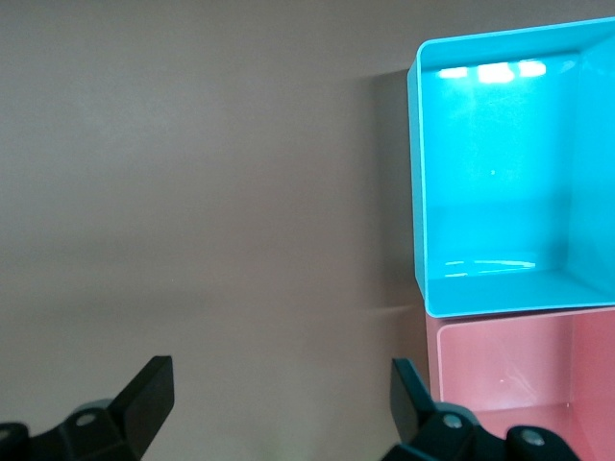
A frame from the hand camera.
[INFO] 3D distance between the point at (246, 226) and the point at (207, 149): 12.1 centimetres
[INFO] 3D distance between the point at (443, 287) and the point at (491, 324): 11.8 centimetres
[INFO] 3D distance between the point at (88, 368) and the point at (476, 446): 67.2 centimetres
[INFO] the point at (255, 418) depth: 61.5 centimetres
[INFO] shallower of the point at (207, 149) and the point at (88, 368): the point at (207, 149)
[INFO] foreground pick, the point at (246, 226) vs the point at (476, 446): the point at (476, 446)
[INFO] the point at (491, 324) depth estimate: 56.1 centimetres
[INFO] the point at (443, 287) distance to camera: 51.6 centimetres
